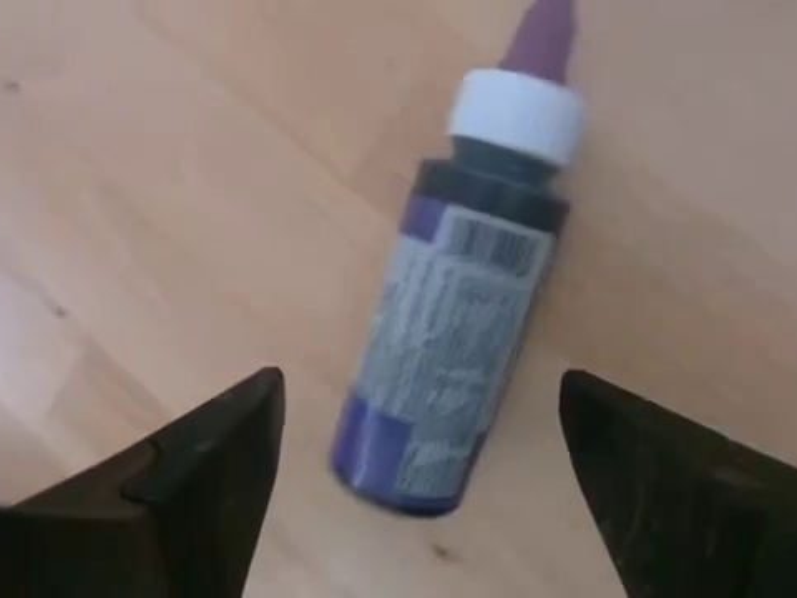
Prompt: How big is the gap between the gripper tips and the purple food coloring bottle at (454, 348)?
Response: 9 millimetres

